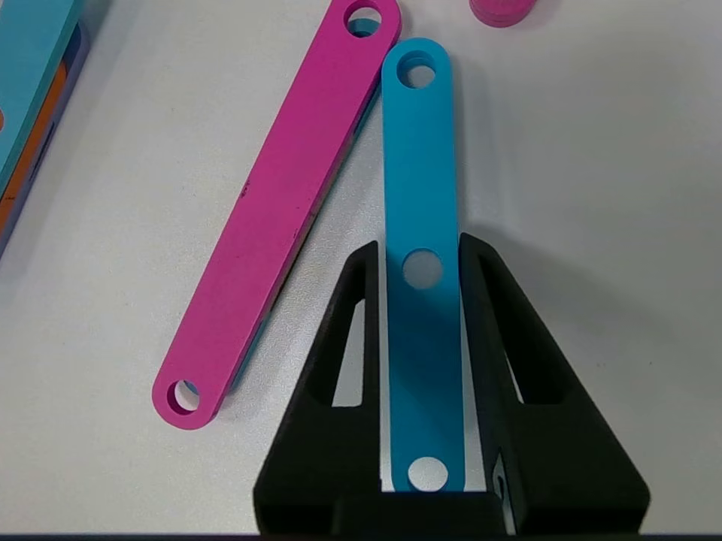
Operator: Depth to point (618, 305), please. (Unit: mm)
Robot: About 128 millimeters.
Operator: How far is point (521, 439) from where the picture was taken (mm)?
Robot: About 76 millimeters.
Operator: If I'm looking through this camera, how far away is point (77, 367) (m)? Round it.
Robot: About 0.15 meters.
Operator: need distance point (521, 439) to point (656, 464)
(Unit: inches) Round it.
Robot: About 3 inches.
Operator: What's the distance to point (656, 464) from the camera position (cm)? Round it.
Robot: About 13 centimeters.
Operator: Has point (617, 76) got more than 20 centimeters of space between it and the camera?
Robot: No.
